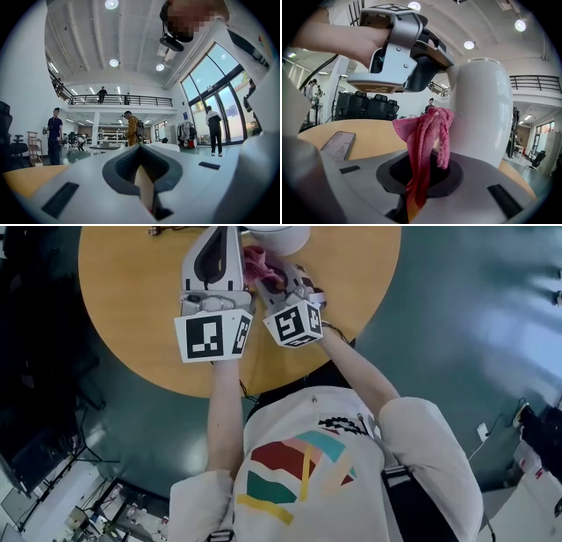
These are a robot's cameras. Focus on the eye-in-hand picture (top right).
The distance between the lens and the surface at column 420, row 75 is 11.9 centimeters.
The distance between the lens and the cloth @ column 429, row 131 is 6.6 centimeters.
The distance between the lens and the surface at column 435, row 135 is 6.6 centimeters.
The distance between the lens and the surface at column 413, row 147 is 6.5 centimeters.
The distance between the lens and the surface at column 421, row 151 is 6.2 centimeters.
The distance between the lens and the surface at column 405, row 60 is 7.5 centimeters.
The depth of the surface at column 445, row 68 is 12.0 centimeters.
